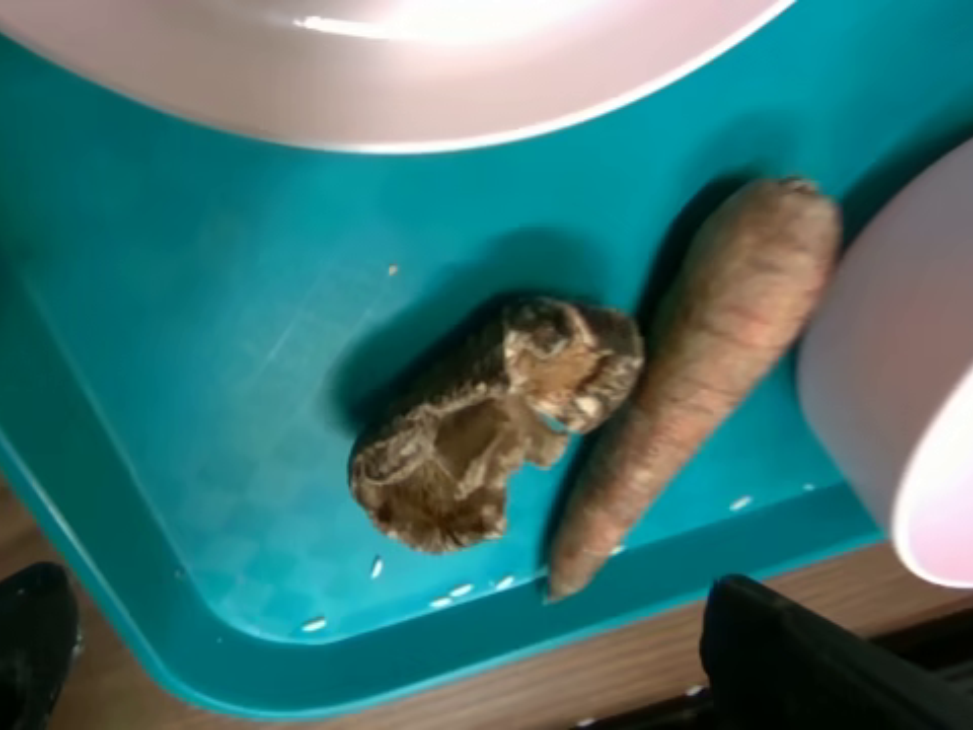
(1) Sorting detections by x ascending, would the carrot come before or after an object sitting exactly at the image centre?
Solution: after
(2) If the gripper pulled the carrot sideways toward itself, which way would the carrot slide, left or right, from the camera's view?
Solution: left
